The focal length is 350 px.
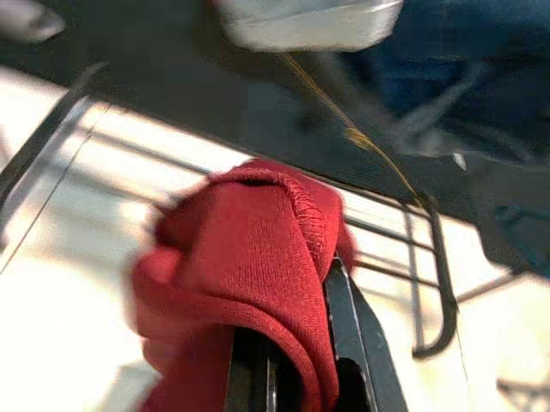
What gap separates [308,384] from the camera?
0.203 feet

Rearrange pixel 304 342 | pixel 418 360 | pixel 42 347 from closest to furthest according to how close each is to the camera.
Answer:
1. pixel 304 342
2. pixel 42 347
3. pixel 418 360

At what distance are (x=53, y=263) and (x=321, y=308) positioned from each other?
75.3cm

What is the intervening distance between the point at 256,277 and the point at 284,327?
0.037 ft

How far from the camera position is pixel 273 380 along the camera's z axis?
0.06m

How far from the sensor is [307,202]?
91mm

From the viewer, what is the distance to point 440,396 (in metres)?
0.78

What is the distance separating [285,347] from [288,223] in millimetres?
29

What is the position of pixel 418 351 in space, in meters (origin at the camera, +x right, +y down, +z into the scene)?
(0.337, 0.348, 0.818)

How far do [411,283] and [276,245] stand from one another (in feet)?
3.07

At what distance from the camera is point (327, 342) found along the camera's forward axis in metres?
0.07

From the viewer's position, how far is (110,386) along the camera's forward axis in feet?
1.98

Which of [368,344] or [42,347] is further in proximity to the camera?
[42,347]

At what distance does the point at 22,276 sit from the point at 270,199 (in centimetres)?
73.7

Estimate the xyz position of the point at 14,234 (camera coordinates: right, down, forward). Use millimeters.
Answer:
(-506, 59, 675)

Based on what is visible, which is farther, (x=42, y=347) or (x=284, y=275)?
(x=42, y=347)

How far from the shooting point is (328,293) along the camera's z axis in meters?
0.08

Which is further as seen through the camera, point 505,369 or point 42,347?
point 505,369

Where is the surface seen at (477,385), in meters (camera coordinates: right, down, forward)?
(0.481, 0.434, 0.828)

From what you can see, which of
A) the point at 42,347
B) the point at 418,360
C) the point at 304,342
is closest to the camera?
the point at 304,342

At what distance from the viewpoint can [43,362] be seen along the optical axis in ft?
1.94

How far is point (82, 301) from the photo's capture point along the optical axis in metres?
0.66
